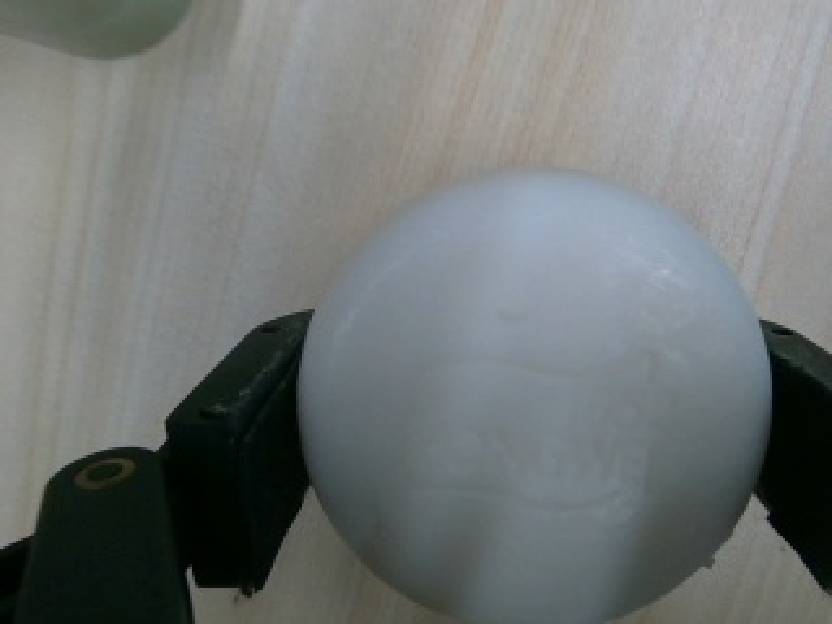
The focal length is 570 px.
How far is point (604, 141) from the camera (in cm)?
11.5
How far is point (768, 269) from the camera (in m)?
0.119
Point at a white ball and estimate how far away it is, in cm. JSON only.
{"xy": [534, 373], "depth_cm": 6.9}
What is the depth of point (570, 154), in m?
0.116
